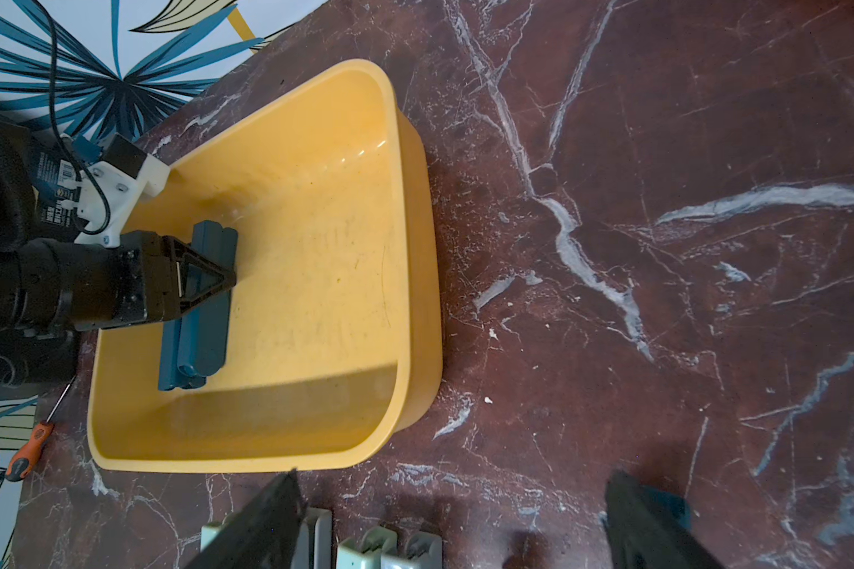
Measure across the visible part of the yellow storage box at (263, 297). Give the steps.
True size ≈ 25.1 cm
Opposite edges: (260, 109), (266, 471)
Apparent size = √((266 − 260)² + (471 − 109)²) = 362 px
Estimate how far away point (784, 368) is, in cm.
18.2
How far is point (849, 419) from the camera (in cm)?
16.8
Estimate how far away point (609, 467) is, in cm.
20.8
